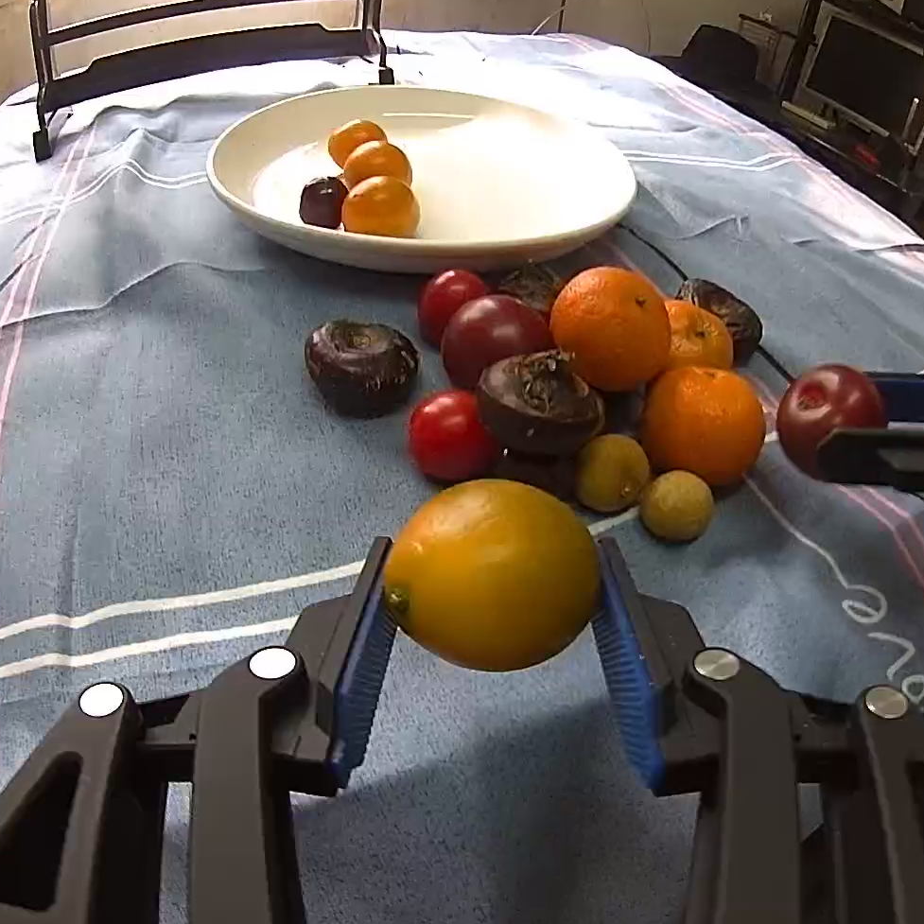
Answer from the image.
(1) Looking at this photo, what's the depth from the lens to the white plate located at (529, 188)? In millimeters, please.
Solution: 352 mm.
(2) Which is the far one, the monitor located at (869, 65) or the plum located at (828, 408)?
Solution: The monitor.
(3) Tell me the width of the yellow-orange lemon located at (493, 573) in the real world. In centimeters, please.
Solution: 3.8 cm.
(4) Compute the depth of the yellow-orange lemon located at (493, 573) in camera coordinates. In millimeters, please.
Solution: 93 mm.
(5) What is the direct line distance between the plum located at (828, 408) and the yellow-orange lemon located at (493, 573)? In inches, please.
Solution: 4.9 in.
